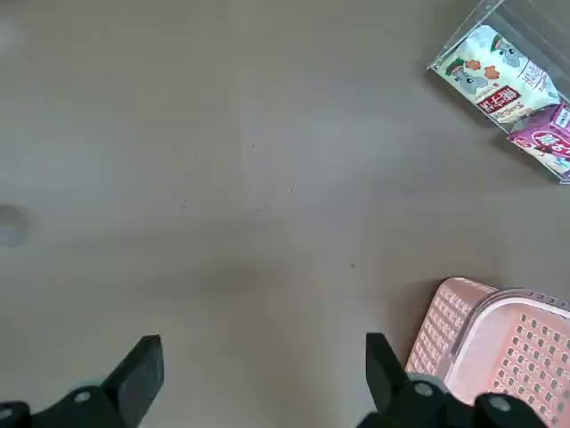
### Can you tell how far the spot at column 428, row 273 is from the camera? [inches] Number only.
24.7

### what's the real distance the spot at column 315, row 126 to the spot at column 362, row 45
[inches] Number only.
6.1

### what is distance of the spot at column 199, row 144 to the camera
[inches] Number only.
23.7

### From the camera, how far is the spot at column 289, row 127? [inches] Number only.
23.6

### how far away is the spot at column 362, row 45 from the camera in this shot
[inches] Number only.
22.9

